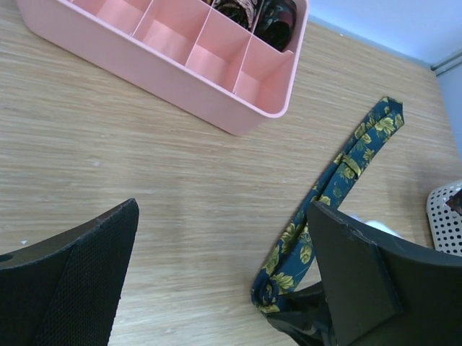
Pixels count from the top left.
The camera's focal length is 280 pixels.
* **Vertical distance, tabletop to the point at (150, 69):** 5.1 centimetres
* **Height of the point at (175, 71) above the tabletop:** 7.2 centimetres
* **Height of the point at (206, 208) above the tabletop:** 0.0 centimetres
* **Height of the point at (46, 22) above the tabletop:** 3.7 centimetres
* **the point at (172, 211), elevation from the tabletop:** 0.0 centimetres
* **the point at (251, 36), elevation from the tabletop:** 6.6 centimetres
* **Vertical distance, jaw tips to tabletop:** 18.1 centimetres
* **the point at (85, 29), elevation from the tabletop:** 6.0 centimetres
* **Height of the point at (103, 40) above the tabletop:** 5.8 centimetres
